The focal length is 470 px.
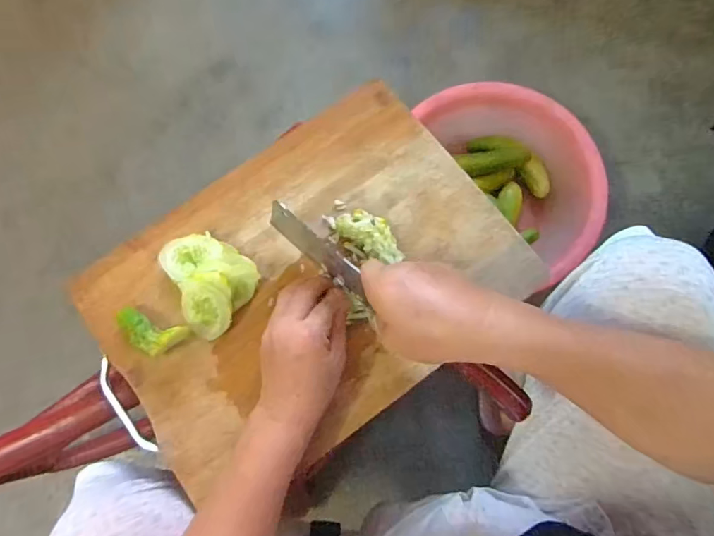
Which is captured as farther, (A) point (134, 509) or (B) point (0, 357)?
(B) point (0, 357)

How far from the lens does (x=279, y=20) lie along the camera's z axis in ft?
3.165

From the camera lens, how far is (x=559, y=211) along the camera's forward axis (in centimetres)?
82.0

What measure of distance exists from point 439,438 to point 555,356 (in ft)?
1.789

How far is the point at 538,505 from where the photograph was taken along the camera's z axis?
437mm

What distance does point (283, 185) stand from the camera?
48.9 cm

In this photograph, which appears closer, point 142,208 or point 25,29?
point 142,208

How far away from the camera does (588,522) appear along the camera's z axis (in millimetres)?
400

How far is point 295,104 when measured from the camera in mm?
927

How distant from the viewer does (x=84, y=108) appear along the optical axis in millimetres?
978

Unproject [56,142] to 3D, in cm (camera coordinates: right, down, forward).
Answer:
(-61.4, -25.7, 95.6)

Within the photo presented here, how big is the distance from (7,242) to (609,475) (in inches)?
41.42

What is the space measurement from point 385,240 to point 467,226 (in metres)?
0.086

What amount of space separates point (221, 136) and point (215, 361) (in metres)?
0.621

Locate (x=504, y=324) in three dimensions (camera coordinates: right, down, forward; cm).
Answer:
(10.1, 3.9, 32.2)

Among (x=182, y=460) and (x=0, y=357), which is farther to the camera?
(x=0, y=357)

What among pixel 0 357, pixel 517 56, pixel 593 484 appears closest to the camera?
pixel 593 484

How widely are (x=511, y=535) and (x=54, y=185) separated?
98.9 centimetres

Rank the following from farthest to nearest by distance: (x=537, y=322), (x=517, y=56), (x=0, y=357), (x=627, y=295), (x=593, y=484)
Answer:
(x=517, y=56)
(x=0, y=357)
(x=593, y=484)
(x=627, y=295)
(x=537, y=322)

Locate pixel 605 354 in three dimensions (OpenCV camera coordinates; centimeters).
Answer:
(16.0, 5.6, 30.1)

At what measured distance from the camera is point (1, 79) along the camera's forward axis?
990mm

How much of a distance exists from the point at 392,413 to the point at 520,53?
2.594 feet

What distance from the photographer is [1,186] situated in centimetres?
91.7
